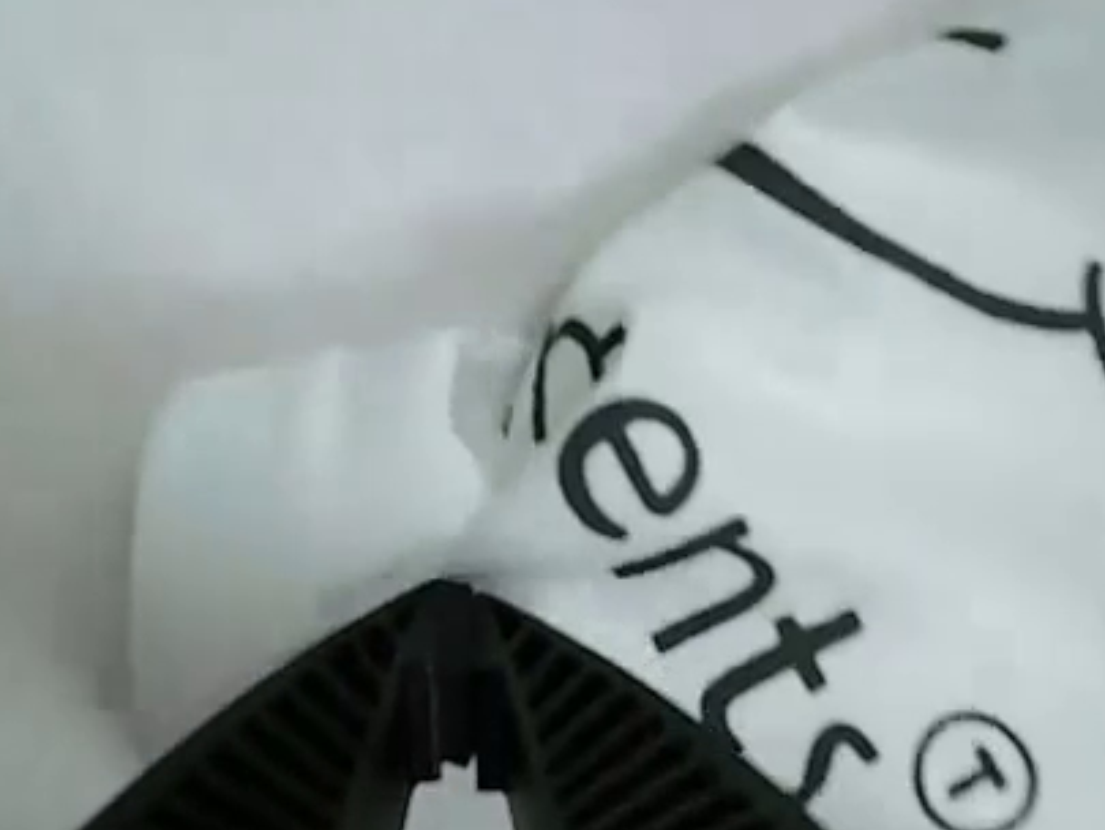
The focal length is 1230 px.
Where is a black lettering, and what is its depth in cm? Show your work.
Position in the image: (609, 421)
Endpoints: (597, 407), (652, 511)
Span in pixels = √((652 − 597)² + (511 − 407)²) = 118 px
True span ≈ 1.3 cm
Depth = focal length × true span ÷ span in pixels = 1230 × 1.3 ÷ 118 = 13.6 cm
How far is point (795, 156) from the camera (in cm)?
12.9
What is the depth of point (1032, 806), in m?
0.150
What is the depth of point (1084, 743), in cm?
14.8
